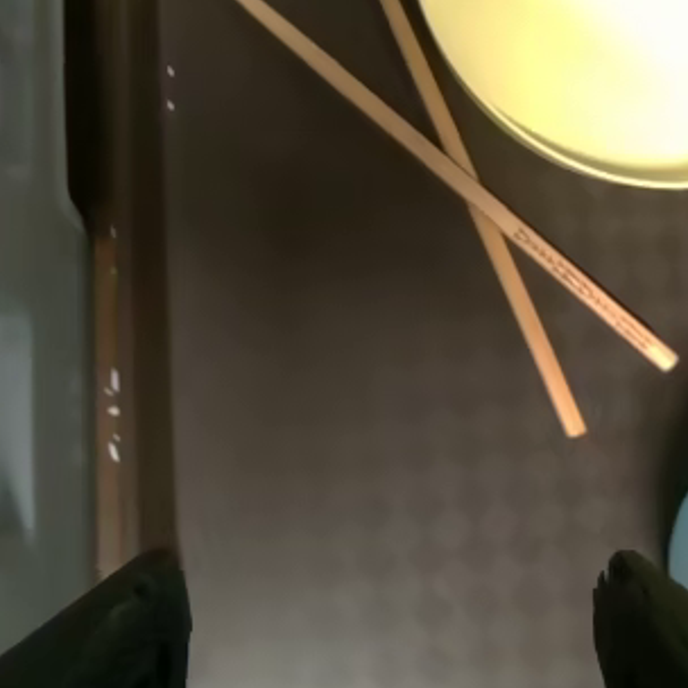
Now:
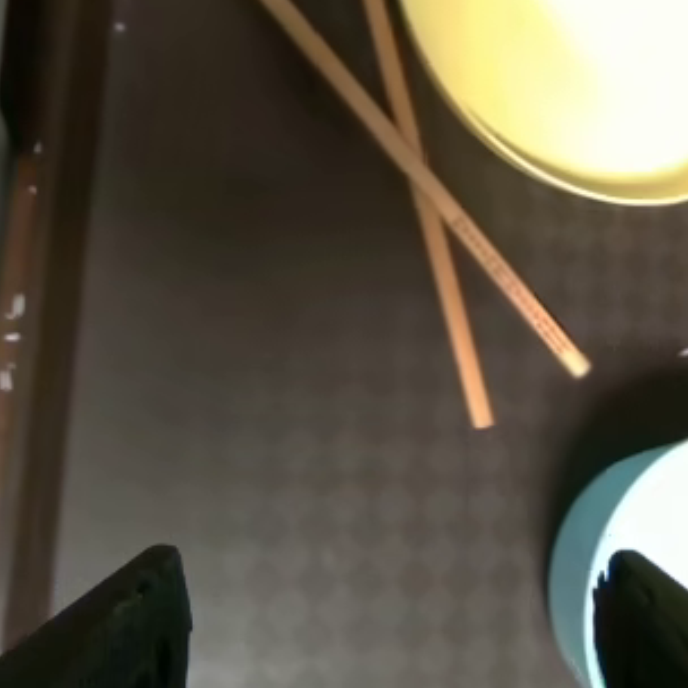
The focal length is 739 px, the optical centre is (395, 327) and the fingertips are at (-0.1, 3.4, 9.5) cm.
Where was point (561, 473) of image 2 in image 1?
[666, 470]
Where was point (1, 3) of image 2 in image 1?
[61, 107]
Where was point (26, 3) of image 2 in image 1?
[83, 101]
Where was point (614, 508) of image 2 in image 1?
out of view
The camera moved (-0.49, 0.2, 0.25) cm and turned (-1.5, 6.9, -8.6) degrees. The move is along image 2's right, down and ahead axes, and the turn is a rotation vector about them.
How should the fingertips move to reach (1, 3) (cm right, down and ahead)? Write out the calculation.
In image 1: (61, 107)
Lens distortion: small, but there's too little parallax to triangulate reliably
Depth by eye ≈ 20.4 cm
Right of the camera ≈ -11.0 cm
Down from the camera ≈ -9.1 cm
Offset = (right, down, depth) − fingertips = (-11.0, -9.1, 20.4) − (-0.1, 3.4, 9.5) = (-10.9, -12.5, 10.9) cm
Would the fingertips close on that exact spot? no
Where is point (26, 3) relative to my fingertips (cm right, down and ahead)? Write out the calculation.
In image 1: (83, 101)
Lens distortion: small, but there's too little parallax to triangulate reliably
Depth by eye ≈ 23.2 cm
Right of the camera ≈ -11.8 cm
Down from the camera ≈ -10.3 cm
Offset = (right, down, depth) − fingertips = (-11.8, -10.3, 23.2) − (-0.1, 3.4, 9.5) = (-11.7, -13.7, 13.7) cm
Would the fingertips close on that exact spot? no
